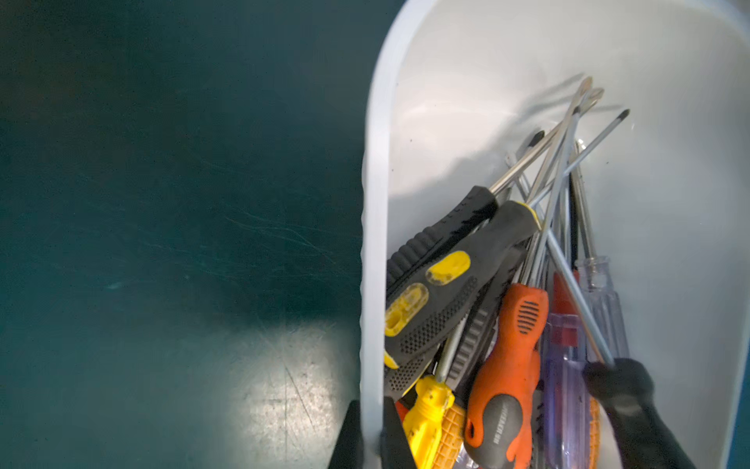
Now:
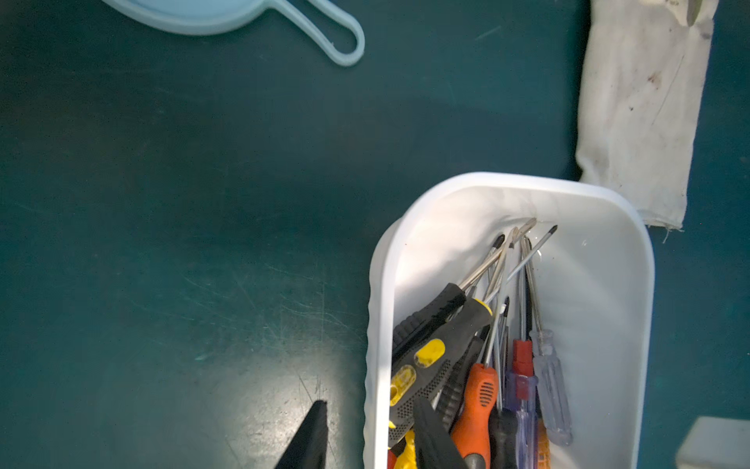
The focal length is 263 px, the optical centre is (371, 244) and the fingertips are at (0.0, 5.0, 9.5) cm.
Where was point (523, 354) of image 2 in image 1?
[566, 289]
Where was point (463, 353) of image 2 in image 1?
[494, 273]
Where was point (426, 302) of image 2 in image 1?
[442, 215]
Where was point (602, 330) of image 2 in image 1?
[681, 249]
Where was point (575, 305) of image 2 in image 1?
[642, 220]
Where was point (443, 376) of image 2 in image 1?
[467, 298]
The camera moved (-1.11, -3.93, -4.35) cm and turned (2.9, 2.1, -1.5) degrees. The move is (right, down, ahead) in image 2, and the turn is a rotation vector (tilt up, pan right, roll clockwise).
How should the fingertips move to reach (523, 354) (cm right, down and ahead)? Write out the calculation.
Same point in image 1: (566, 289)
Lens distortion: small, but non-square pixels can throw off triangulation
Estimated depth ≈ 18.1 cm
Right of the camera ≈ 10.5 cm
Down from the camera ≈ 7.1 cm
Offset = (right, down, depth) - fingertips = (10.5, 7.1, 18.1) - (0.0, 5.0, 9.5) = (10.5, 2.1, 8.6) cm
If I closed now, would that point be between the fingertips? no
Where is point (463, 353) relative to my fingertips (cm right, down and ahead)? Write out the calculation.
Same point in image 1: (494, 273)
Lens distortion: small, but non-square pixels can throw off triangulation
Estimated depth ≈ 16.3 cm
Right of the camera ≈ 5.7 cm
Down from the camera ≈ 6.4 cm
Offset = (right, down, depth) - fingertips = (5.7, 6.4, 16.3) - (0.0, 5.0, 9.5) = (5.7, 1.4, 6.8) cm
If I closed now, would that point be between the fingertips? no
